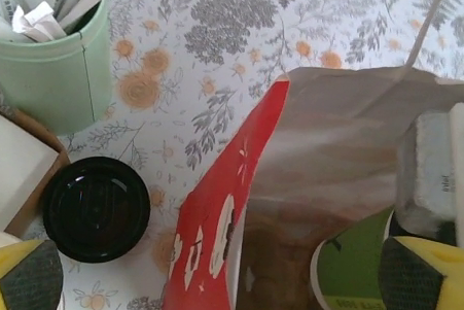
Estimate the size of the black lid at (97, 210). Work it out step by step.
Real size ≈ 8.8 cm
Edge pixels: (43, 210), (149, 210)
Apparent size = 149 − 43 = 106 px
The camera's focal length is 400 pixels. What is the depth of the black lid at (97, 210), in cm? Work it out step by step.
Depth = focal length × real size ÷ apparent size = 400 × 8.8 ÷ 106 = 33.2 cm
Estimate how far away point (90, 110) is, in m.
0.385
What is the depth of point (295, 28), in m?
0.521
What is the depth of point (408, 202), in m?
0.136
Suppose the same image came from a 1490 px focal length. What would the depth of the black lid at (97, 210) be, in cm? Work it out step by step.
Depth = focal length × real size ÷ apparent size = 1490 × 8.8 ÷ 106 = 123.7 cm
